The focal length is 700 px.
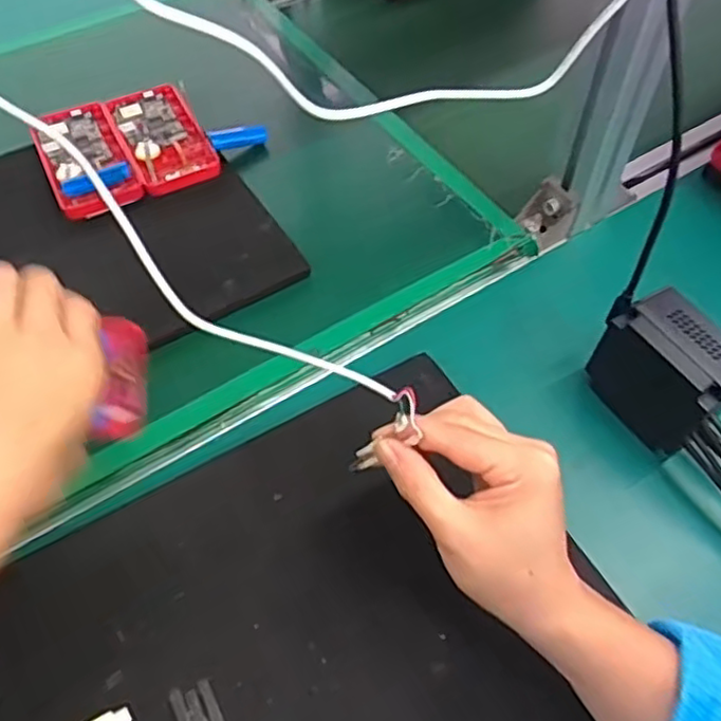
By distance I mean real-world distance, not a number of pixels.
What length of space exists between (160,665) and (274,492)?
110 millimetres

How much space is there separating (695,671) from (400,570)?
155 mm

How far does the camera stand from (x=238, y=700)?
0.370 m

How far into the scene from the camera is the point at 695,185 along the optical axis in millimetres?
605

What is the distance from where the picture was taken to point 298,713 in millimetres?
366

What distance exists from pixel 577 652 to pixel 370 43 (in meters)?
0.739

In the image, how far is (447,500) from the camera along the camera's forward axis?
1.048 ft

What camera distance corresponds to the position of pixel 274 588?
40.1cm

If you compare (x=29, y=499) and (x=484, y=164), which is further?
(x=484, y=164)

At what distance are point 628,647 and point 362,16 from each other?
738mm

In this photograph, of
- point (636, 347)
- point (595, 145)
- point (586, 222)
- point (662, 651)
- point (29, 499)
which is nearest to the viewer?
point (29, 499)

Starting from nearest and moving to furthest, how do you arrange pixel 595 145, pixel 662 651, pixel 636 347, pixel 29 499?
pixel 29 499, pixel 662 651, pixel 636 347, pixel 595 145

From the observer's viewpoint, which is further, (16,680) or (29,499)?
(16,680)

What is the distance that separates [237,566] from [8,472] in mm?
161

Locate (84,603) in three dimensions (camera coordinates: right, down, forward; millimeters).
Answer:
(-154, 135, 400)

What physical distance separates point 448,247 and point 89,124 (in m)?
0.319

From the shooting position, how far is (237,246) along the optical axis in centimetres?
52.0

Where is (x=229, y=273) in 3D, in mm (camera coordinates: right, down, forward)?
(-95, -64, 506)

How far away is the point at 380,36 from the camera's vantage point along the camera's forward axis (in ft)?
2.728

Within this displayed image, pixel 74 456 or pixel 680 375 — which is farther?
pixel 680 375

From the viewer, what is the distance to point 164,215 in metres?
0.539

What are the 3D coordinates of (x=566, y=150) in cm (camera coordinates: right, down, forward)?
(15.7, -16.1, 52.1)

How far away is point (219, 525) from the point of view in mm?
422
